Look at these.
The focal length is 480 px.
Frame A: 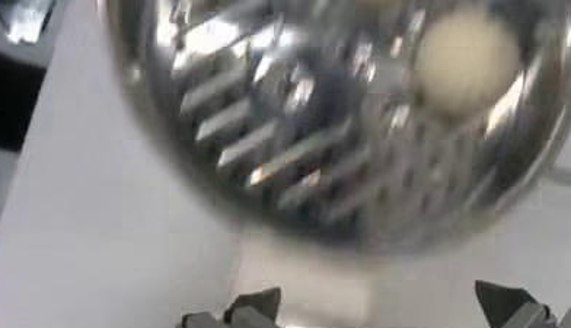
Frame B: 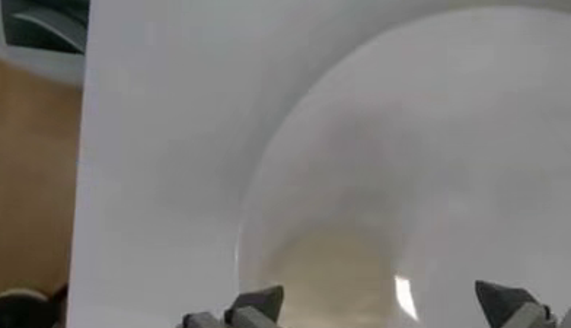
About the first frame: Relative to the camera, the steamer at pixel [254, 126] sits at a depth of 34.3 centimetres.
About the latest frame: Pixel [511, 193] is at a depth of 27.8 centimetres.
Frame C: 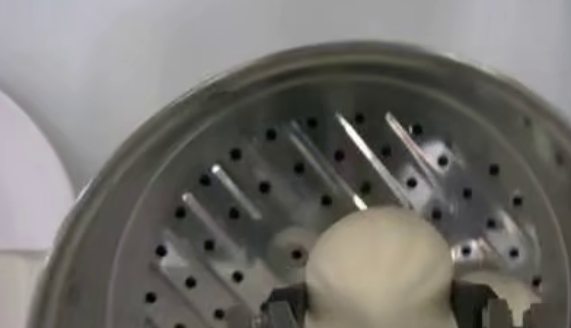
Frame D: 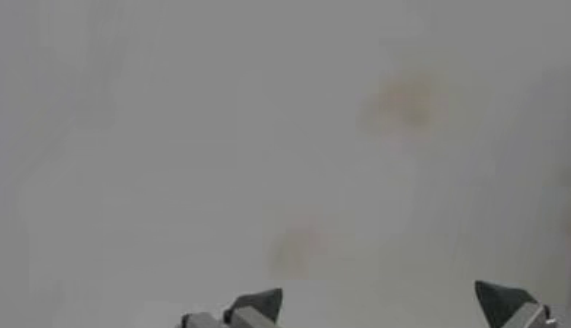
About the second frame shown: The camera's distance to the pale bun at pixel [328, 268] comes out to 29.9 centimetres.
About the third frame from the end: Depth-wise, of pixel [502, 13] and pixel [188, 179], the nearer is pixel [502, 13].
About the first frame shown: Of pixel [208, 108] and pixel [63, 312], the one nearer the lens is pixel [208, 108].
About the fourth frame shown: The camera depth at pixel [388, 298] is 60.5 centimetres.
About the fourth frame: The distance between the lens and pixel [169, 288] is 61.6 centimetres.
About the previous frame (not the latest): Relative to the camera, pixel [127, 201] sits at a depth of 26.4 centimetres.
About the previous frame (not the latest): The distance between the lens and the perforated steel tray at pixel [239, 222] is 28.2 centimetres.
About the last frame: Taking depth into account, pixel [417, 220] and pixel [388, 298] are 10.8 centimetres apart.
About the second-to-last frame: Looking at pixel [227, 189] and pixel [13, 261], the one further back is pixel [227, 189].
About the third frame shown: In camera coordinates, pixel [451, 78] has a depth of 23.1 centimetres.
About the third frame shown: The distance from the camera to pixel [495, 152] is 27.6 centimetres.
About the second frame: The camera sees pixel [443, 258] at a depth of 28.9 centimetres.
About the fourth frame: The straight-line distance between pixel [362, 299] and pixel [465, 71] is 31.9 centimetres.
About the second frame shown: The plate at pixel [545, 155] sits 27.2 centimetres from the camera.
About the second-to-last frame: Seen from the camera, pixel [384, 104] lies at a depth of 27.6 centimetres.
